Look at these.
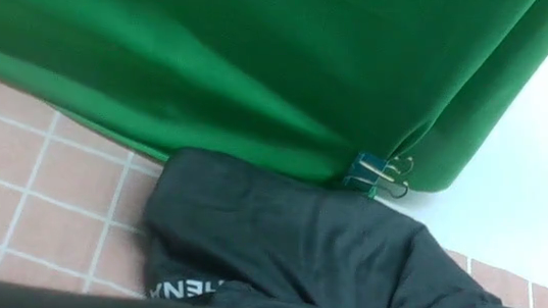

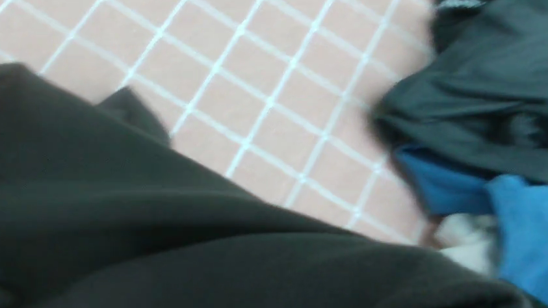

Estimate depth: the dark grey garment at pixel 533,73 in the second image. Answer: Its depth is about 43.9 centimeters.
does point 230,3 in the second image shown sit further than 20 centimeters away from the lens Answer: Yes.
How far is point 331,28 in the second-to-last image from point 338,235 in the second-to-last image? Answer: Roughly 11.9 centimeters in a straight line.
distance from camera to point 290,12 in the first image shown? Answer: About 48.8 centimeters.
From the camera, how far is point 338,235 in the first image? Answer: Approximately 52.9 centimeters.
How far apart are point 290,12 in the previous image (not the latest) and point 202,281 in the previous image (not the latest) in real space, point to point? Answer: My estimate is 14.8 centimeters.
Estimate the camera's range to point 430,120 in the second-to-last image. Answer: Close to 53.7 centimeters.
